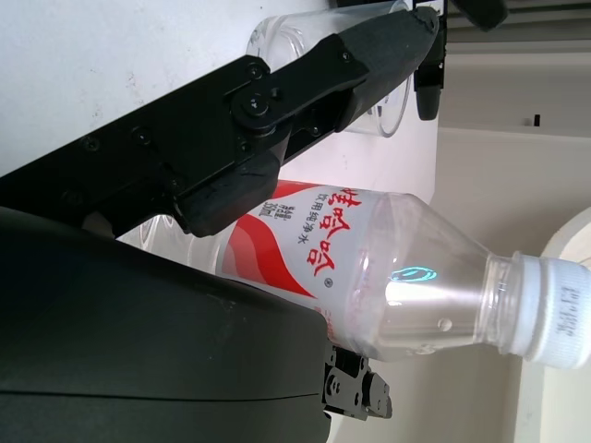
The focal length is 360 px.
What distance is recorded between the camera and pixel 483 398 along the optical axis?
0.67 meters

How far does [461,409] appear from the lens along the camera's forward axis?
0.67 metres

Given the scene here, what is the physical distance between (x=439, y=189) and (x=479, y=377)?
404 millimetres

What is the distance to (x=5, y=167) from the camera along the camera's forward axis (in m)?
0.12

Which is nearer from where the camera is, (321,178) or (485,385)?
(321,178)

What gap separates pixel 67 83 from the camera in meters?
0.13

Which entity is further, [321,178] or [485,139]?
[485,139]

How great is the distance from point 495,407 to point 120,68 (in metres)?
0.79

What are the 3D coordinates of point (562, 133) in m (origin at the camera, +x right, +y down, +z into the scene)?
(0.564, -0.194, 0.781)

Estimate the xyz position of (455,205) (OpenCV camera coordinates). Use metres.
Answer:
(0.347, -0.039, 0.824)

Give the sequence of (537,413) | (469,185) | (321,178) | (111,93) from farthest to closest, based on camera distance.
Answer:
(469,185) > (537,413) > (321,178) > (111,93)

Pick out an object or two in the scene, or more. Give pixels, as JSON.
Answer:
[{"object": "bottle", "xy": [369, 268]}, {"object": "cup", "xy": [391, 106]}]

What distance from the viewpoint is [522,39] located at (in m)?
0.83

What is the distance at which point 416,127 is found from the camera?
0.61 meters

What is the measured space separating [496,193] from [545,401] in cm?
41.8

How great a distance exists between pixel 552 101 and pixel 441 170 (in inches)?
10.85

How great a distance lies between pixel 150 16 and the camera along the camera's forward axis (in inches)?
5.85

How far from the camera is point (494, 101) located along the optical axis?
841 mm
